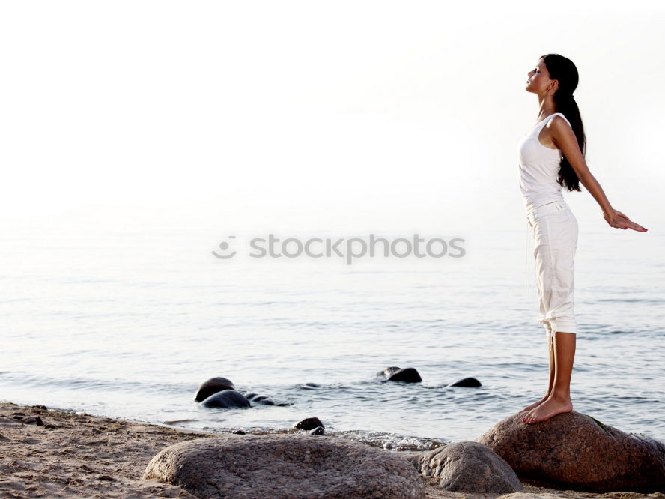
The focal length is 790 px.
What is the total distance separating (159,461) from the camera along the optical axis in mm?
4672

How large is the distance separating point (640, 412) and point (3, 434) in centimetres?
637

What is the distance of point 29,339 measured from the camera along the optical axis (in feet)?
44.1

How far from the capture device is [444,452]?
583 cm

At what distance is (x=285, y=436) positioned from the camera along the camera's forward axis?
15.7 feet

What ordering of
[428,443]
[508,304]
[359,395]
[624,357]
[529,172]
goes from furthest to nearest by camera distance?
[508,304] > [624,357] > [359,395] > [428,443] > [529,172]

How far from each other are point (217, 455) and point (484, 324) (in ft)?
36.2

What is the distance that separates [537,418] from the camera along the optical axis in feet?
19.3

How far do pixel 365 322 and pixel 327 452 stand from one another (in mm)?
10906

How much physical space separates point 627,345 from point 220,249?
2328 centimetres

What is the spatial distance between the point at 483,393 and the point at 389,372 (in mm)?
1473

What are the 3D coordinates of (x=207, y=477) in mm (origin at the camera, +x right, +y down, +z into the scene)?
(-691, 1263, 4388)

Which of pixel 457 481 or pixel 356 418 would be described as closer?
pixel 457 481

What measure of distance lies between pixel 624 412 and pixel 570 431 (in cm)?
295

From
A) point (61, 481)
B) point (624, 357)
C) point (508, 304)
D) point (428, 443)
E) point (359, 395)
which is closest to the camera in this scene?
point (61, 481)

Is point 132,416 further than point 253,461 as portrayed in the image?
Yes

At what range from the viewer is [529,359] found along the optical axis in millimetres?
11697

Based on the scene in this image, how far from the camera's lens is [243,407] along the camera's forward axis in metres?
8.76

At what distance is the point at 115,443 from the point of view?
19.4 feet

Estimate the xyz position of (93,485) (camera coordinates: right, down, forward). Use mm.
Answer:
(-1318, 1301, 4381)

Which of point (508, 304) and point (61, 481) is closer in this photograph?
point (61, 481)

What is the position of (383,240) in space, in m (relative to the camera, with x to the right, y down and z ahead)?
(2.25, -0.42, 35.17)

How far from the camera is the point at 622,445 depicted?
606 centimetres
